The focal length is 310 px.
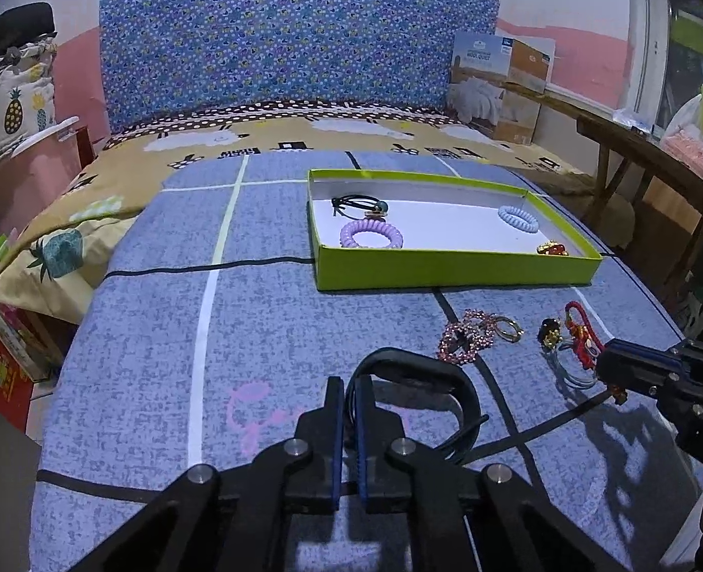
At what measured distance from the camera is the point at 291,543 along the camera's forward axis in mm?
88

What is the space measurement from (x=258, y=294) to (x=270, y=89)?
1.349 metres

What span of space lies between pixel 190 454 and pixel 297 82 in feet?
4.847

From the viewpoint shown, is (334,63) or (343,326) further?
(334,63)

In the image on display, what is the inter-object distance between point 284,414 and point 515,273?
0.198 meters

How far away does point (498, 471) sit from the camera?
0.202ft

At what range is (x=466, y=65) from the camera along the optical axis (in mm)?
1158

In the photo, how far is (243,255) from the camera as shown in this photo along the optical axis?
9.05 inches

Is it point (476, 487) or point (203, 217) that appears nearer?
point (476, 487)

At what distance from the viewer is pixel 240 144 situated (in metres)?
0.729

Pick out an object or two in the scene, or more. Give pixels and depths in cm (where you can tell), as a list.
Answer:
- purple coil tie (371, 234)
- green tray (453, 272): 21.1 cm
- wooden bench (655, 159)
- black band (432, 370)
- pale blue coil tie (517, 217)
- cardboard box (498, 89)

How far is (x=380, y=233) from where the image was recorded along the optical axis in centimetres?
26.8

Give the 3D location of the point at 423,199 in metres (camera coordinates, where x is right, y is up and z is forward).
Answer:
(0.081, 0.098, 0.335)

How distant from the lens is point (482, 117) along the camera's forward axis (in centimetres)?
120.4

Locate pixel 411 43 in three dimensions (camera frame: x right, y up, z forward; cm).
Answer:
(29.8, 120.1, 116.1)

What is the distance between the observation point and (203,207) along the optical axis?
0.956 ft

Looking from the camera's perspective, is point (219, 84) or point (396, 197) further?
point (219, 84)

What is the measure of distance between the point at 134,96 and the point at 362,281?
58.18 inches
